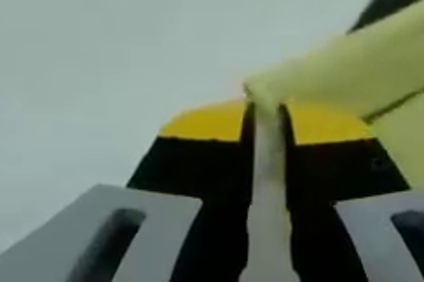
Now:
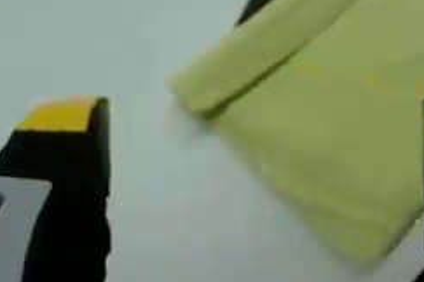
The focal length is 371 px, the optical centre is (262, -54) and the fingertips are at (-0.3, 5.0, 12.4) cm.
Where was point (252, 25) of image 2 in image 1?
[390, 26]
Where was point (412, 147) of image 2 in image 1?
out of view
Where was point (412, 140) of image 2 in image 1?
out of view
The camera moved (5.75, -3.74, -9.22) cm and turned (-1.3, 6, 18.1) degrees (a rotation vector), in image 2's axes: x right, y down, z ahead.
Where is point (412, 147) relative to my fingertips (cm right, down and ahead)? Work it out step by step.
Match in image 1: out of view, so can't triangulate
Depth by eye ≈ 19.4 cm
Right of the camera ≈ 9.4 cm
Down from the camera ≈ 12.6 cm
Offset = (right, down, depth) - fingertips = (9.4, 12.6, 19.4) - (-0.3, 5.0, 12.4) = (9.7, 7.6, 7.0) cm
Would the fingertips close on that exact spot? no
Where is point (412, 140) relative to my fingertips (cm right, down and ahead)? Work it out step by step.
Match in image 1: out of view, so can't triangulate
Depth by eye ≈ 19.7 cm
Right of the camera ≈ 9.5 cm
Down from the camera ≈ 12.3 cm
Offset = (right, down, depth) - fingertips = (9.5, 12.3, 19.7) - (-0.3, 5.0, 12.4) = (9.8, 7.3, 7.3) cm
Would the fingertips close on that exact spot? no
